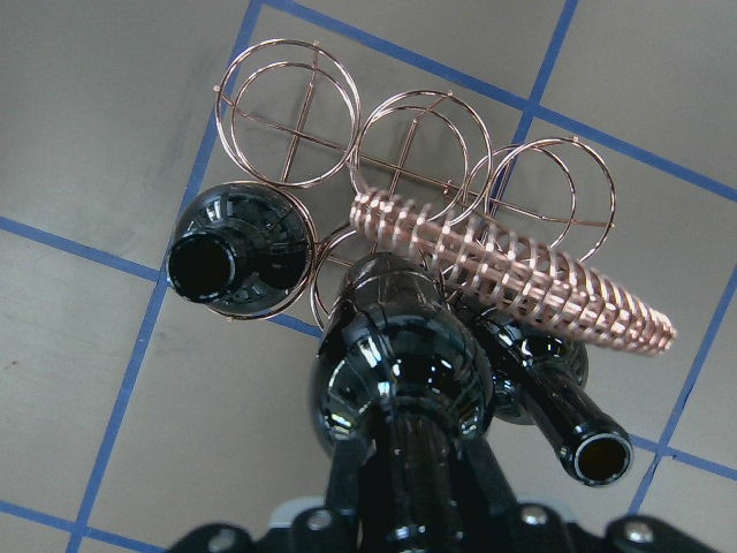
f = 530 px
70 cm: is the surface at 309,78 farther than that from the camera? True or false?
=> false
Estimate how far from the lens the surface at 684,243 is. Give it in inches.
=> 18.4 in or so.
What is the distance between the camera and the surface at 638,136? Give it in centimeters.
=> About 45.0 cm.
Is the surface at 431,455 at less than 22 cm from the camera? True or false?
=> true
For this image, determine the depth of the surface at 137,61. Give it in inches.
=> That's 16.2 in.
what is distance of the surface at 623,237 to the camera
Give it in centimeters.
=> 46.2 cm.
